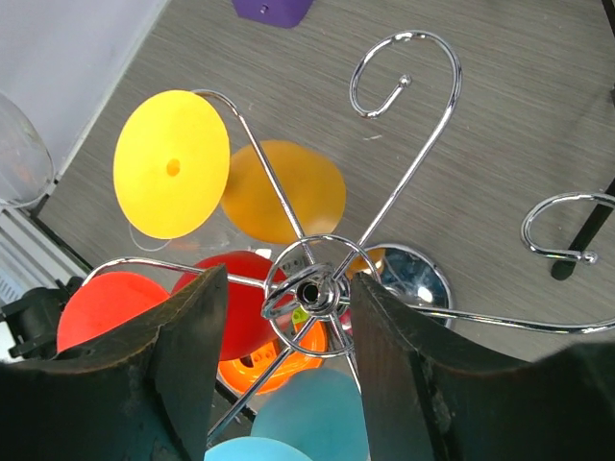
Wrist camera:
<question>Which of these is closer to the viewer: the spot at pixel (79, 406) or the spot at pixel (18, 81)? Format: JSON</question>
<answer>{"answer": "spot at pixel (79, 406)"}</answer>
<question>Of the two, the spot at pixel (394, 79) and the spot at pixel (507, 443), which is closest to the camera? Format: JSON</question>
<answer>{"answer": "spot at pixel (507, 443)"}</answer>
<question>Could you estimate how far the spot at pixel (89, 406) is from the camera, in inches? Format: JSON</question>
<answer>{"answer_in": 2.0}</answer>
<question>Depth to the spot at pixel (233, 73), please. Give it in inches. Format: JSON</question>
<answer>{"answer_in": 24.3}</answer>
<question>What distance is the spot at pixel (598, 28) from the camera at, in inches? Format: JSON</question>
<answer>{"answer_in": 19.0}</answer>
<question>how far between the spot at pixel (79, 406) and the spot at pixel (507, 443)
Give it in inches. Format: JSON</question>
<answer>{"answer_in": 2.0}</answer>
